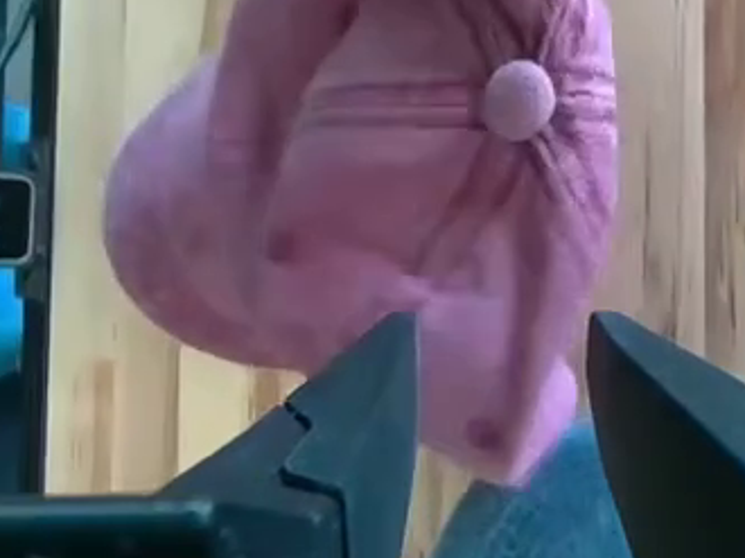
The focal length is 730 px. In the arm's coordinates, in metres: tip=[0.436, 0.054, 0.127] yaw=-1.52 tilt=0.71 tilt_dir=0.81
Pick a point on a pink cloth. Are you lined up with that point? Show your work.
Pink cloth: pixel (357, 181)
Spot straight below the gripper: (695, 327)
Offset right in the image ≈ -0.060 m
Offset up in the image ≈ 0.036 m
Image right, in the arm's axes = (cos(yaw), sin(yaw)) = (cos(-1.52), sin(-1.52)) = (0.051, -0.999)
Image up, in the arm's axes = (-sin(yaw), cos(yaw)) = (0.999, 0.051)
Move = offset right × image right + offset up × image up = -0.060 × (0.051, -0.999) + 0.036 × (0.999, 0.051) = (0.033, 0.062) m
Goal = tip + move = (0.436, 0.054) + (0.033, 0.062) = (0.469, 0.116) m
Length of the move = √(0.033² + 0.062²) = 0.070 m
Lined up (within 0.02 m)? 0.070 ≥ 0.02, so no
